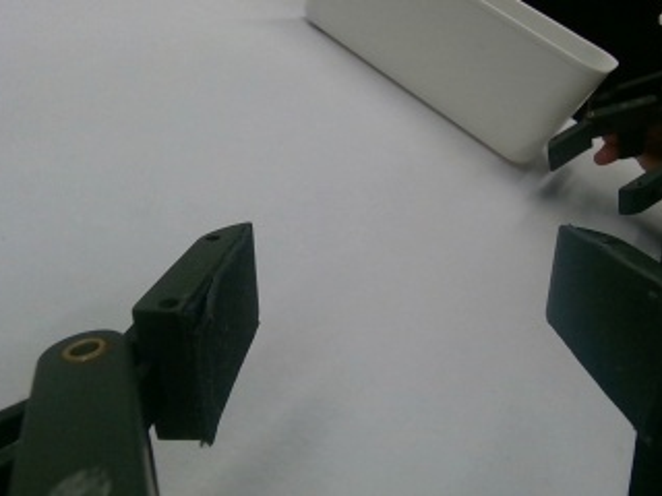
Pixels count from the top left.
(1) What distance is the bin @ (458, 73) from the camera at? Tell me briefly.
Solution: About 366 mm from the camera.
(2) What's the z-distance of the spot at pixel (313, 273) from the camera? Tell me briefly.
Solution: I'd estimate 216 mm.
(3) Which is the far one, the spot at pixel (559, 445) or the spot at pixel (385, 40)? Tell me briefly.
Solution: The spot at pixel (385, 40) is further away.
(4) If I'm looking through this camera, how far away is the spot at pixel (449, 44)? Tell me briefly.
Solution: Maybe 360 mm.
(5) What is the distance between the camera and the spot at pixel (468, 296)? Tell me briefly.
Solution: Depth: 243 mm.
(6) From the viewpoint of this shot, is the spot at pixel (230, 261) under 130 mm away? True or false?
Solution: True
